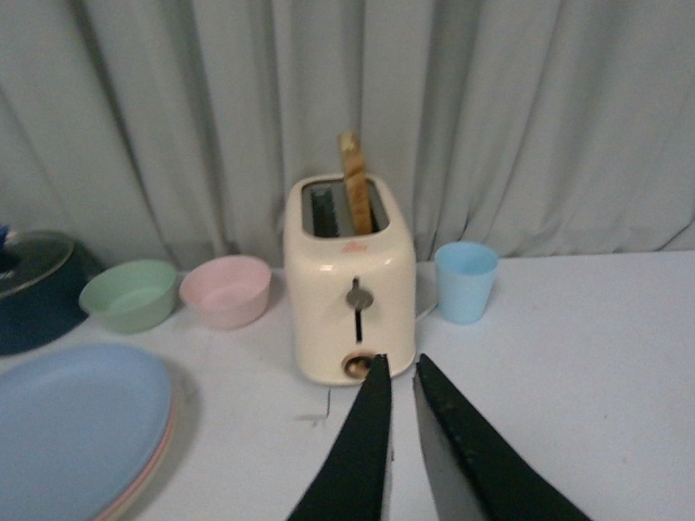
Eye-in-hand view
<question>How far back from the lens is the point at (88, 395)? Tell me briefly.</question>
<answer>Somewhere near 46.0 centimetres.</answer>
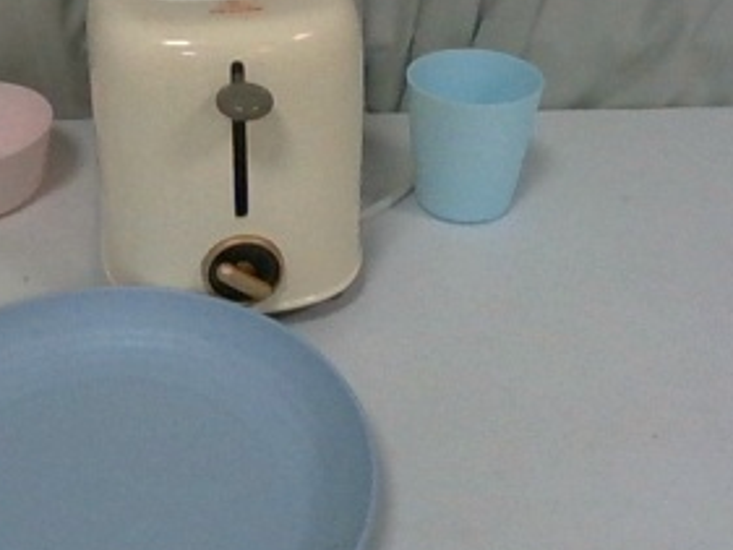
<question>How far back from the lens is the point at (729, 228)? Tell me briefly.</question>
<answer>Somewhere near 63.0 centimetres.</answer>
